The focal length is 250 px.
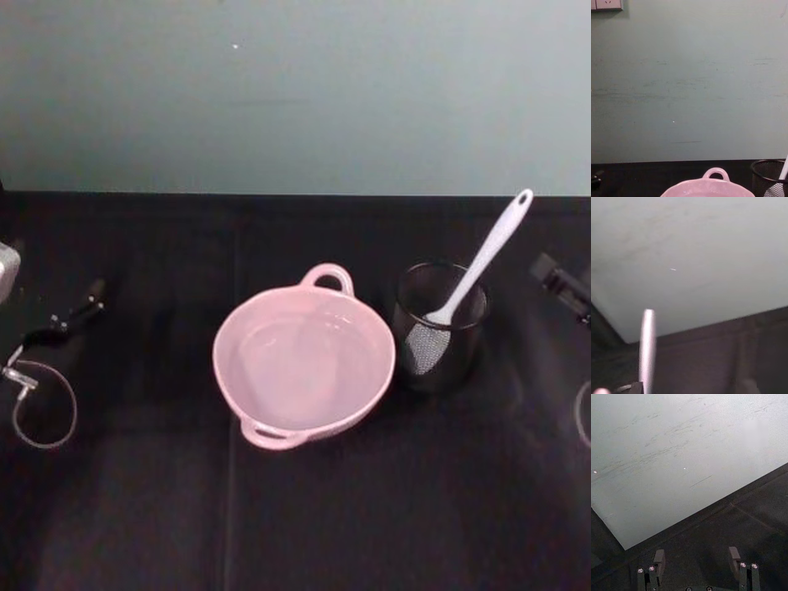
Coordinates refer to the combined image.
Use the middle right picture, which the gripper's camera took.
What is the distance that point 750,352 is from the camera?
37.9 centimetres

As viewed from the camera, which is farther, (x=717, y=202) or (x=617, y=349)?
(x=717, y=202)

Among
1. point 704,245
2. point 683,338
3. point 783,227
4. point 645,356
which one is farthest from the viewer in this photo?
point 704,245

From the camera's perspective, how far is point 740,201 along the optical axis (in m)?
0.640

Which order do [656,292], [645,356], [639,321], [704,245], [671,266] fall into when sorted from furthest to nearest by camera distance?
1. [639,321]
2. [656,292]
3. [671,266]
4. [704,245]
5. [645,356]

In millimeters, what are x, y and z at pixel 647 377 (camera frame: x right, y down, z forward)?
(-40, 77, 229)

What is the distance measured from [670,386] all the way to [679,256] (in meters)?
0.461

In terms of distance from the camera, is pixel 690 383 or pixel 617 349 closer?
pixel 690 383

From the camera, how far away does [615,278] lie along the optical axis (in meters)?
0.909

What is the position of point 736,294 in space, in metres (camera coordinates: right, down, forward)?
(0.149, -0.004, 0.800)

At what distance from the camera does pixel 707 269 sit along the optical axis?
30.59 inches

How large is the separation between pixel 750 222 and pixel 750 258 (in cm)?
10.3

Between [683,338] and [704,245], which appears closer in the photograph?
[683,338]

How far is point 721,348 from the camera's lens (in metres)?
0.417

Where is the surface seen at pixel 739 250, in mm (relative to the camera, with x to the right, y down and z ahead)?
(142, -129, 715)

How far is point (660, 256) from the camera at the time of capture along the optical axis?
80.1 centimetres

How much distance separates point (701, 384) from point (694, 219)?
0.474 metres

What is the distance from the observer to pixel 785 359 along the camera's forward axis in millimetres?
340

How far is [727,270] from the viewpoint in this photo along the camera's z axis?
29.93 inches

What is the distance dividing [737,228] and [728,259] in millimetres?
98

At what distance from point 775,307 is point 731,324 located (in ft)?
1.279

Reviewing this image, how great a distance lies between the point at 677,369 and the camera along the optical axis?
1.411ft

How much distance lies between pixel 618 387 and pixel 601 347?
0.605 metres
